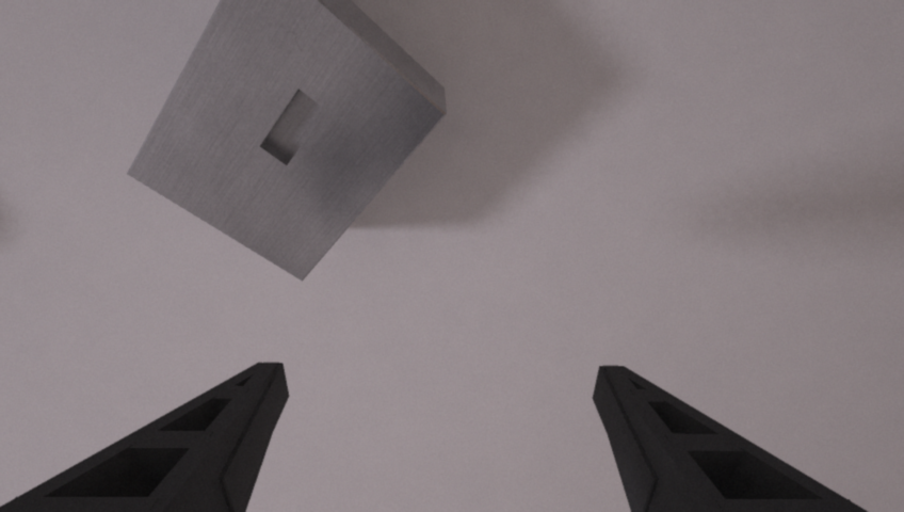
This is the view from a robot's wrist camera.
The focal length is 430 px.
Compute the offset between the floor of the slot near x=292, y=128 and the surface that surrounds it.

4 mm

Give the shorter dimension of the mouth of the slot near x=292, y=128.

8 mm

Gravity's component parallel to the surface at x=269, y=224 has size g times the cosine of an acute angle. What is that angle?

90°

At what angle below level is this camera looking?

58°

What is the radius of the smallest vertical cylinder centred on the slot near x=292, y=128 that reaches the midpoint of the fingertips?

57 mm

